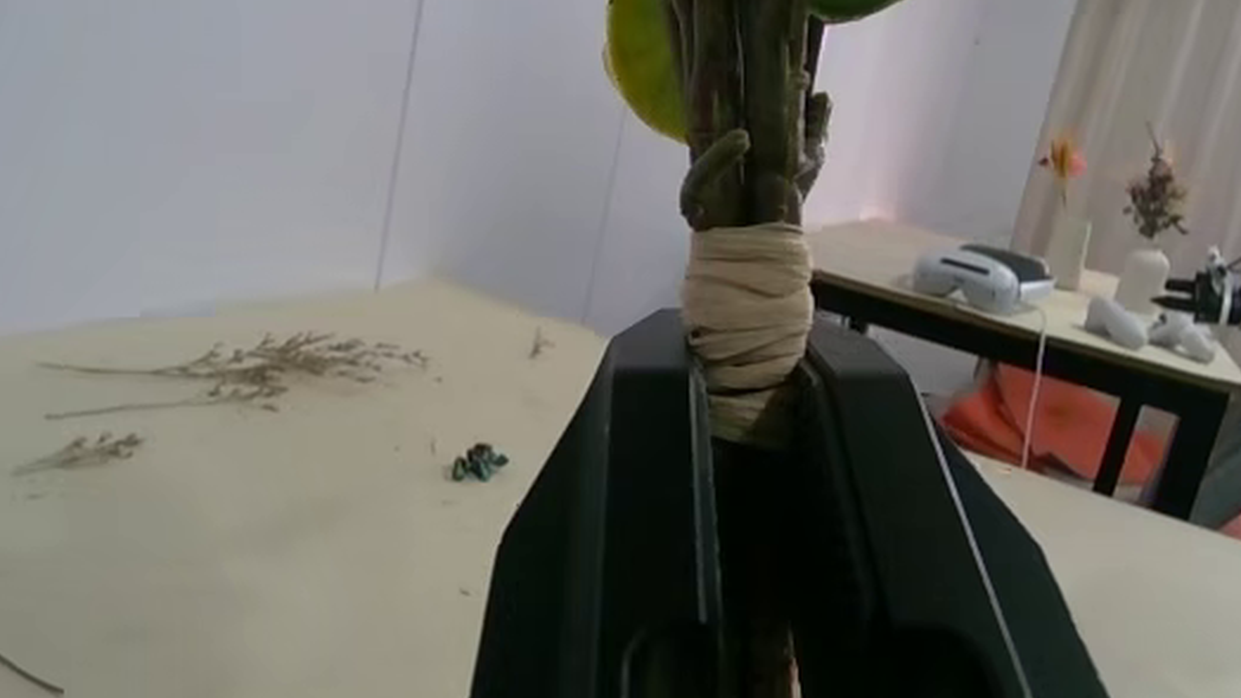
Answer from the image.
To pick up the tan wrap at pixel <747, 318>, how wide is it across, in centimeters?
1.1cm

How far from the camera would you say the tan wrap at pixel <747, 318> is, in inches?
3.2in

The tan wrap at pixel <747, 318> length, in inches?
0.7in

